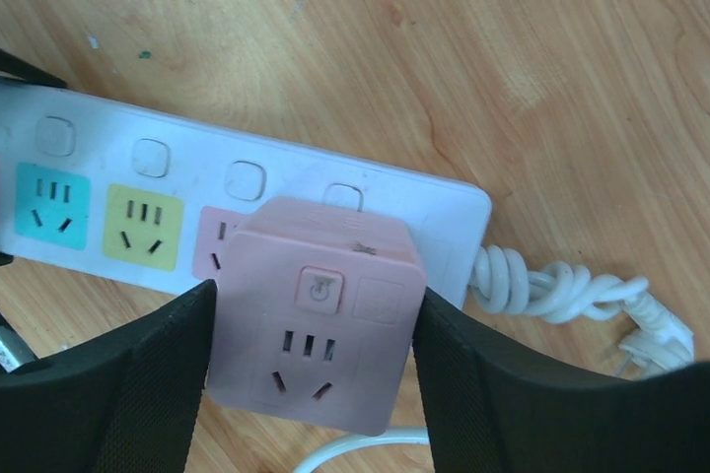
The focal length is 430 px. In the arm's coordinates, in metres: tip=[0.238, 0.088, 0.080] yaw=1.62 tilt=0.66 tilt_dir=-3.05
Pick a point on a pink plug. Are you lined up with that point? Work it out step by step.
Pink plug: pixel (322, 276)
Going straight down, the gripper lands at: (312, 289)
Gap right in the picture ≈ 0.005 m
Gap up in the picture ≈ 0.013 m
Picture right, in the arm's axes = (cos(yaw), sin(yaw)) = (cos(1.62), sin(1.62)) = (-0.049, 0.999)
Picture up, in the arm's axes = (-sin(yaw), cos(yaw)) = (-0.999, -0.049)
Move = gap right · picture right + gap up · picture up = 0.005 · (-0.049, 0.999) + 0.013 · (-0.999, -0.049) = (-0.013, 0.004) m
Target = tip + move = (0.238, 0.088) + (-0.013, 0.004) = (0.225, 0.092) m
Distance to move = √((-0.013)² + 0.004²) = 0.014 m
Lined up (within 0.02 m)? 0.014 < 0.02, so yes
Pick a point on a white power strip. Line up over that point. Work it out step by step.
White power strip: pixel (46, 158)
Going straight down, the gripper lands at: (312, 289)
Gap right in the picture ≈ -0.117 m
Gap up in the picture ≈ 0.044 m
Picture right, in the arm's axes = (cos(yaw), sin(yaw)) = (cos(1.62), sin(1.62)) = (-0.049, 0.999)
Picture up, in the arm's axes = (-sin(yaw), cos(yaw)) = (-0.999, -0.049)
Move = gap right · picture right + gap up · picture up = -0.117 · (-0.049, 0.999) + 0.044 · (-0.999, -0.049) = (-0.038, -0.119) m
Target = tip + move = (0.238, 0.088) + (-0.038, -0.119) = (0.200, -0.031) m
Distance to move = √((-0.038)² + (-0.119)²) = 0.125 m
Lined up before moving (within 0.02 m)? 0.125 ≥ 0.02, so no
